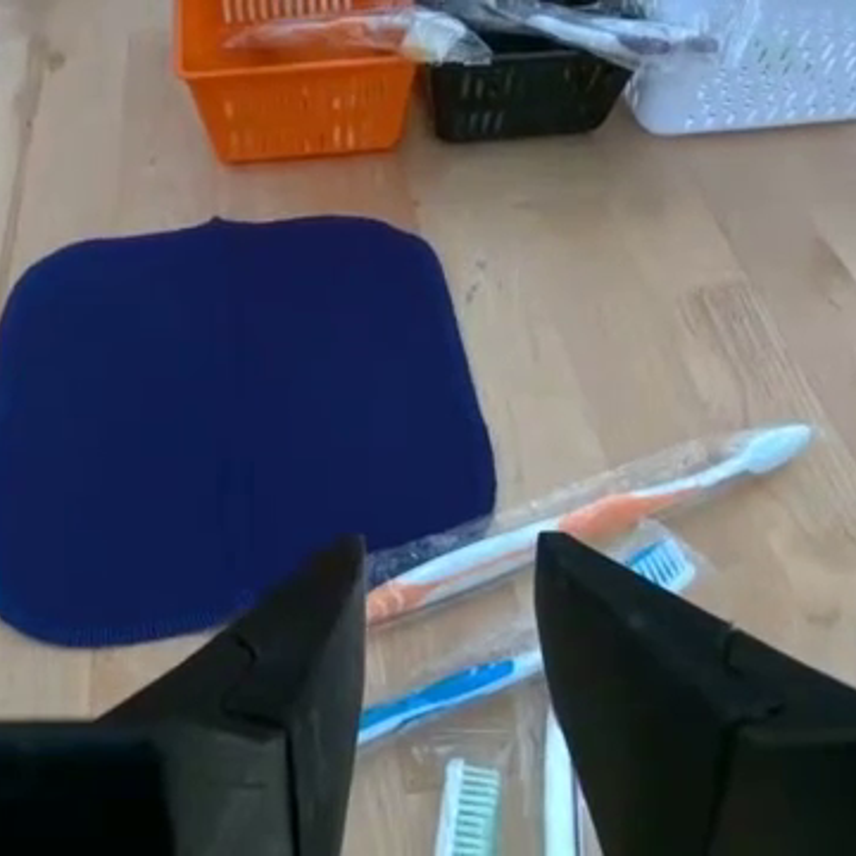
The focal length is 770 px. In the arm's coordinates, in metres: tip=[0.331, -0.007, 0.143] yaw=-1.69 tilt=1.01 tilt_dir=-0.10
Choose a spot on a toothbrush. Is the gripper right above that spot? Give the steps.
Toothbrush: at (757, 452)
Spot straight below the gripper: (422, 791)
Offset right in the picture ≈ 0.127 m
Offset up in the picture ≈ 0.112 m
Picture right, in the arm's axes = (cos(yaw), sin(yaw)) = (cos(-1.69), sin(-1.69)) = (-0.119, -0.993)
Picture up, in the arm's axes = (-sin(yaw), cos(yaw)) = (0.993, -0.119)
Move = offset right × picture right + offset up × picture up = 0.127 × (-0.119, -0.993) + 0.112 × (0.993, -0.119) = (0.096, -0.139) m
New position = tip + move = (0.331, -0.007) + (0.096, -0.139) = (0.427, -0.146) m
Length of the move = √(0.096² + (-0.139)²) = 0.169 m
Lined up (within 0.02 m)? 0.169 ≥ 0.02, so no
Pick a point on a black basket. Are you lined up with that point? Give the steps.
Black basket: at (545, 93)
Spot straight below the gripper: (422, 791)
Offset right in the picture ≈ 0.070 m
Offset up in the picture ≈ 0.299 m
Picture right, in the arm's axes = (cos(yaw), sin(yaw)) = (cos(-1.69), sin(-1.69)) = (-0.119, -0.993)
Picture up, in the arm's axes = (-sin(yaw), cos(yaw)) = (0.993, -0.119)
Move = offset right × picture right + offset up × picture up = 0.070 × (-0.119, -0.993) + 0.299 × (0.993, -0.119) = (0.289, -0.105) m
New position = tip + move = (0.331, -0.007) + (0.289, -0.105) = (0.620, -0.112) m
Length of the move = √(0.289² + (-0.105)²) = 0.307 m
Lined up (within 0.02 m)? 0.307 ≥ 0.02, so no
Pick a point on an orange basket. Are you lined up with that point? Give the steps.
Orange basket: at (312, 105)
Spot straight below the gripper: (422, 791)
Offset right in the picture ≈ -0.040 m
Offset up in the picture ≈ 0.283 m
Picture right, in the arm's axes = (cos(yaw), sin(yaw)) = (cos(-1.69), sin(-1.69)) = (-0.119, -0.993)
Picture up, in the arm's axes = (-sin(yaw), cos(yaw)) = (0.993, -0.119)
Move = offset right × picture right + offset up × picture up = -0.040 × (-0.119, -0.993) + 0.283 × (0.993, -0.119) = (0.286, 0.006) m
New position = tip + move = (0.331, -0.007) + (0.286, 0.006) = (0.617, -0.001) m
Length of the move = √(0.286² + 0.006²) = 0.286 m
Lined up (within 0.02 m)? 0.286 ≥ 0.02, so no
